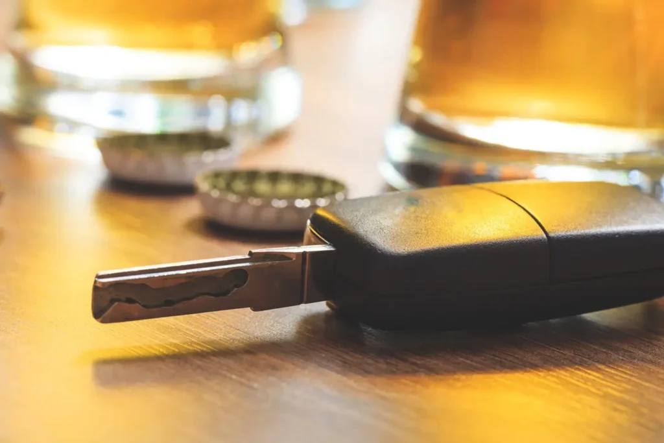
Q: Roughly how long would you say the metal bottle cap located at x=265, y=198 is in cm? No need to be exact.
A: 3 cm.
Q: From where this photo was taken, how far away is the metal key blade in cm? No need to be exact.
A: 23 cm from the camera.
